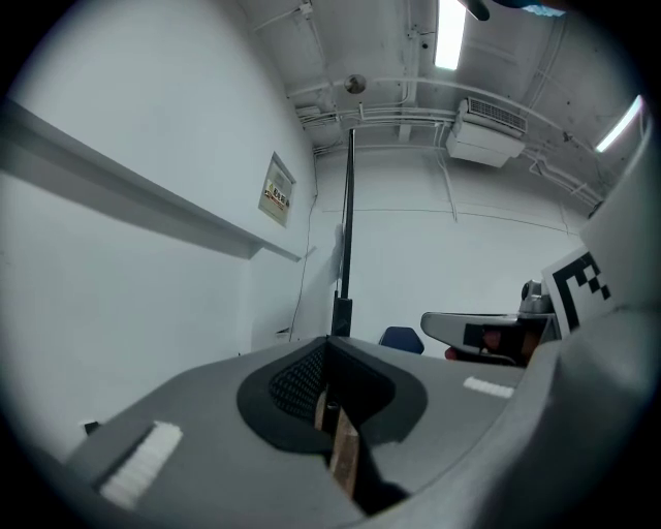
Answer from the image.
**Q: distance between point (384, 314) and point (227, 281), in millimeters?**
1503 mm

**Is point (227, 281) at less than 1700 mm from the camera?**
Yes

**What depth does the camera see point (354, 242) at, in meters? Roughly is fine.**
1.79 m

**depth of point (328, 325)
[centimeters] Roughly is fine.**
168 cm

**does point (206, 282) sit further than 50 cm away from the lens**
Yes

